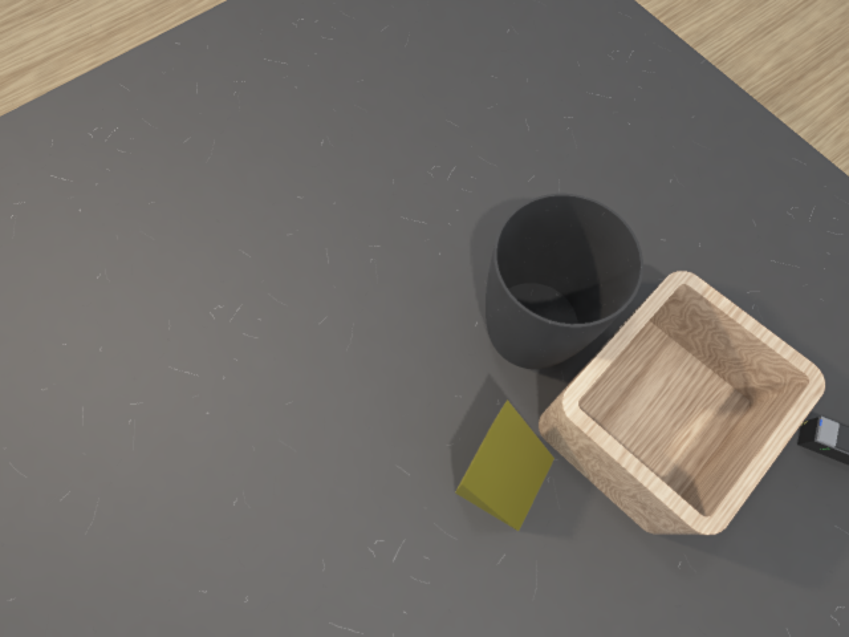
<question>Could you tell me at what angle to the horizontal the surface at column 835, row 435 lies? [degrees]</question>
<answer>0°</answer>
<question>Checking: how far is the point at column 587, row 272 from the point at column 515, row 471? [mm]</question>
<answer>125 mm</answer>
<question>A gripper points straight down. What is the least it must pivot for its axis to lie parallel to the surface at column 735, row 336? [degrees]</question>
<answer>0°</answer>
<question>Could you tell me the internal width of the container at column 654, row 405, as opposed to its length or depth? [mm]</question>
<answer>80 mm</answer>
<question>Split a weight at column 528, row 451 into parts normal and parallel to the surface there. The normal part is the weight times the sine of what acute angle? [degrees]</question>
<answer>33°</answer>
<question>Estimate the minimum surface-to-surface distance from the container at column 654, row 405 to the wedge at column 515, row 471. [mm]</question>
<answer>4 mm</answer>
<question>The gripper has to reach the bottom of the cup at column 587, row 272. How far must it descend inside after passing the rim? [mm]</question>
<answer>95 mm</answer>
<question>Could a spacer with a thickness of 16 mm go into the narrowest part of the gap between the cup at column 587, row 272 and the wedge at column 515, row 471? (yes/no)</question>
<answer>yes</answer>
